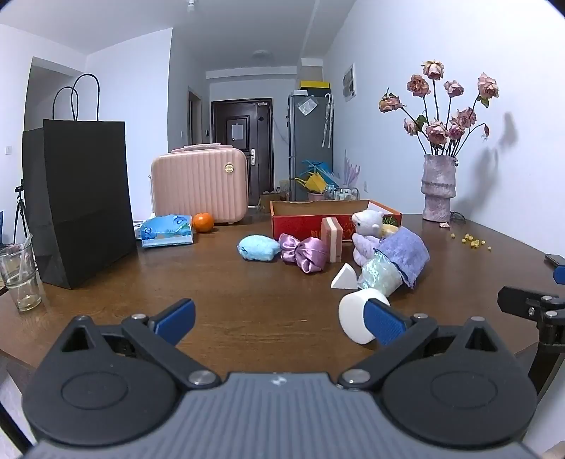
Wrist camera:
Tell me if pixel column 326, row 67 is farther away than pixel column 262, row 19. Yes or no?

Yes.

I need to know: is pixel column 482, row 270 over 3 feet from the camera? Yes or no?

No.

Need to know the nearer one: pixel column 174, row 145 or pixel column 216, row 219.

pixel column 216, row 219

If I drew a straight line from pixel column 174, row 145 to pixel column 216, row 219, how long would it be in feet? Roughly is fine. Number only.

9

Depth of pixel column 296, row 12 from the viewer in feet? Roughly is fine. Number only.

7

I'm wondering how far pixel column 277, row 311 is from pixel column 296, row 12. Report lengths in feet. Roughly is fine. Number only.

11

